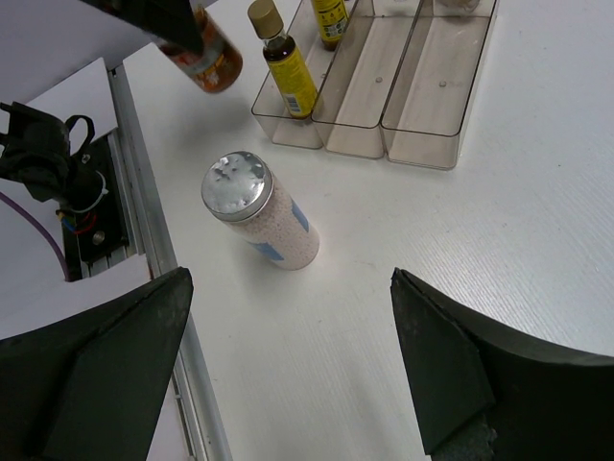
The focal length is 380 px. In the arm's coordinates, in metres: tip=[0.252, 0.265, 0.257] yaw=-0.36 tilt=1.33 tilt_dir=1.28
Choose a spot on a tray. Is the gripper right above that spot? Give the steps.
Tray: pixel (422, 97)
Spot straight below the gripper: (370, 356)
Offset right in the image ≈ 0.085 m
Offset up in the image ≈ 0.293 m
Image right, in the arm's axes = (cos(yaw), sin(yaw)) = (cos(-0.36), sin(-0.36)) = (0.936, -0.352)
Image up, in the arm's axes = (-sin(yaw), cos(yaw)) = (0.352, 0.936)
Move = offset right × image right + offset up × image up = 0.085 × (0.936, -0.352) + 0.293 × (0.352, 0.936) = (0.183, 0.244) m
Target = tip + move = (0.252, 0.265) + (0.183, 0.244) = (0.435, 0.509) m
Length of the move = √(0.183² + 0.244²) = 0.305 m
Lined up (within 0.02 m)? 0.305 ≥ 0.02, so no
